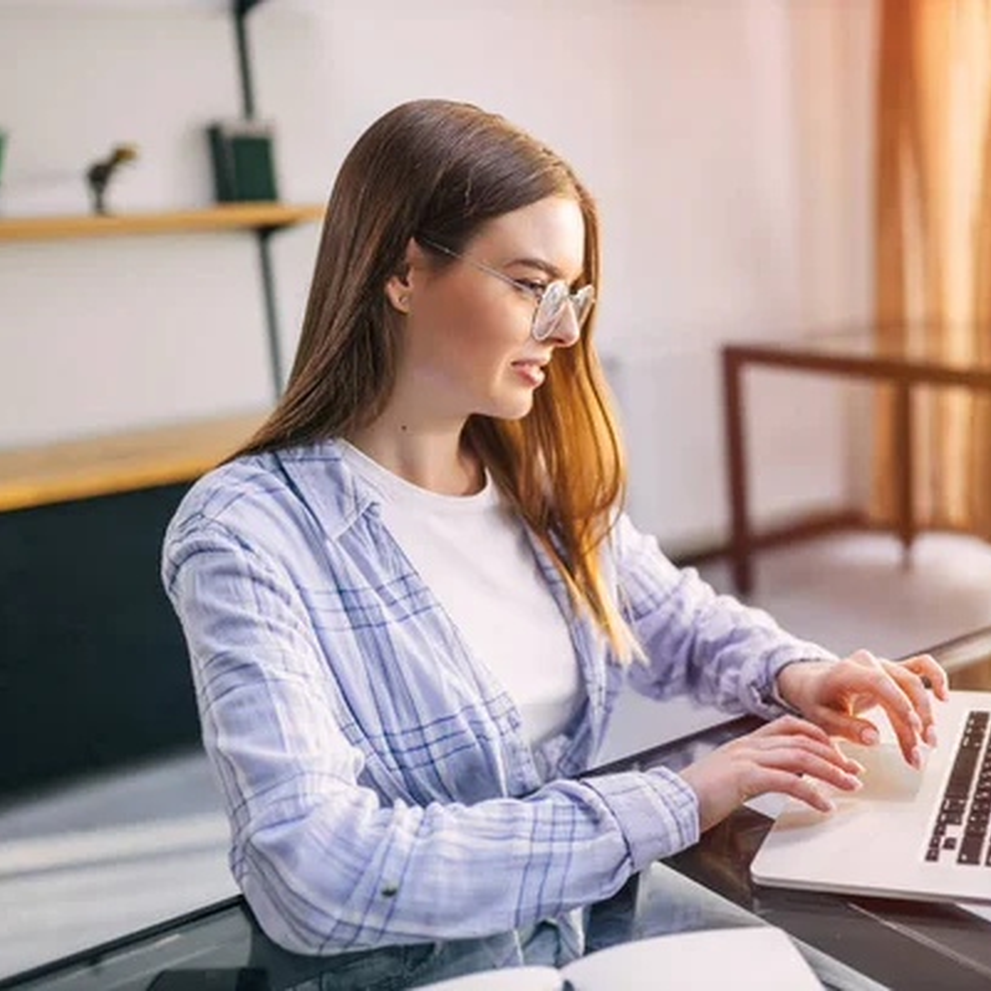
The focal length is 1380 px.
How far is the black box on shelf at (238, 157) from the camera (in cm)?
278.9
